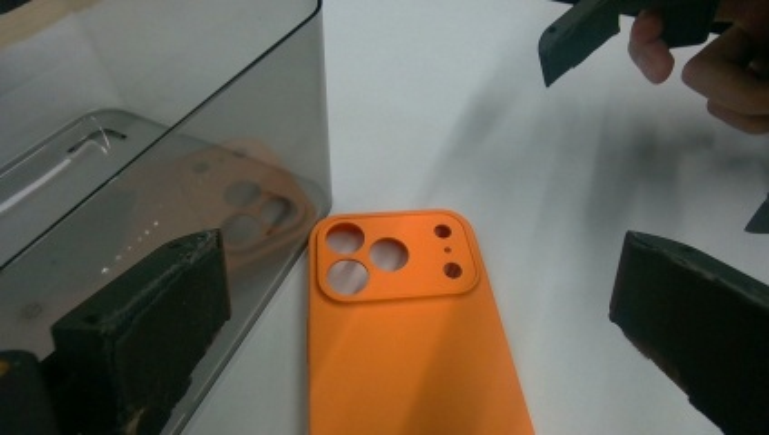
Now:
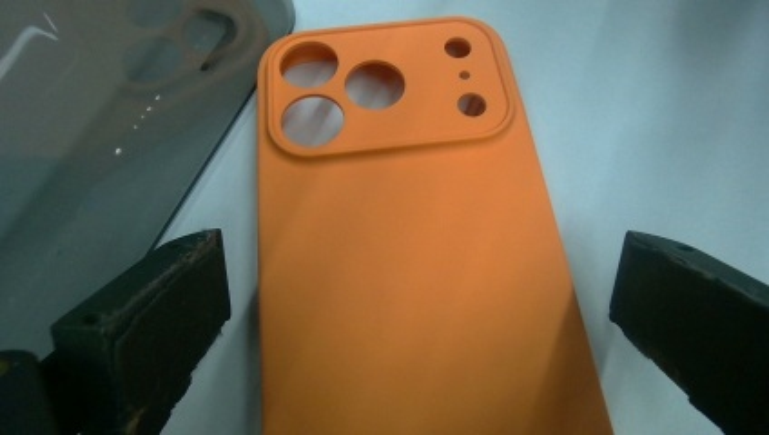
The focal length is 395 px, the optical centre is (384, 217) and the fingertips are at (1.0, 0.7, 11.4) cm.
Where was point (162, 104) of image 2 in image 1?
[242, 259]
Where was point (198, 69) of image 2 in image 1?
[265, 235]
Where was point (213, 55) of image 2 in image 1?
[275, 225]
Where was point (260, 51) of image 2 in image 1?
[311, 226]
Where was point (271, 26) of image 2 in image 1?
[317, 209]
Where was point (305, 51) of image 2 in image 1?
[342, 228]
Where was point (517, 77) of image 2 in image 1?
[481, 251]
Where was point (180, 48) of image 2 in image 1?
[257, 221]
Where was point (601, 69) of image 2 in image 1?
[538, 245]
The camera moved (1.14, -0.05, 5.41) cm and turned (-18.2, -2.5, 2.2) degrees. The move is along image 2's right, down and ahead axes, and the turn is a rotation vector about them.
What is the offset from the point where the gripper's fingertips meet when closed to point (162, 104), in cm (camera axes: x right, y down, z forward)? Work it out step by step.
In image 1: (242, 259)
Lens distortion: small
Without the rotation = (242, 259) rotated by (18.2, 2.5, -2.2) degrees = (259, 138)
Shift in x = 259 - 162 = 97 px
Pixels from centre = 259 - 384 = -125 px
Depth = (focal length · move right - pixels from centre · move ahead) / shift = (395 · 1.14 - (-125) · 5.41) / 97 = (450.3 - (-676.25)) / 97 = 1126.55 / 97 = 11.6 cm
Right of the camera = (x - centre x) · depth / focal length = (162 - 384) · 11.6 / 395 = -6.5 cm
Down from the camera = (y - centre y) · depth / focal length = (104 - 217) · 11.6 / 395 = -3.3 cm
Offset = (right, down, depth) - fingertips = (-6.5, -3.3, 11.6) - (1.0, 0.7, 11.4) = (-7.5, -4.0, 0.2) cm
Would the fingertips close on that exact spot? no
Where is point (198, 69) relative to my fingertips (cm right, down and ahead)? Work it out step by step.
In image 1: (265, 235)
Lens distortion: small
Without the rotation = (265, 235) rotated by (18.2, 2.5, -2.2) degrees = (278, 112)
Shift in x = 278 - 198 = 80 px
Pixels from centre = 278 - 384 = -106 px
Depth = (focal length · move right - pixels from centre · move ahead) / shift = (395 · 1.14 - (-106) · 5.41) / 80 = (450.3 - (-573.46)) / 80 = 1023.76 / 80 = 12.8 cm
Right of the camera = (x - centre x) · depth / focal length = (198 - 384) · 12.8 / 395 = -6.0 cm
Down from the camera = (y - centre y) · depth / focal length = (69 - 217) · 12.8 / 395 = -4.8 cm
Offset = (right, down, depth) - fingertips = (-6.0, -4.8, 12.8) - (1.0, 0.7, 11.4) = (-7.0, -5.5, 1.4) cm
Would the fingertips close on that exact spot? no
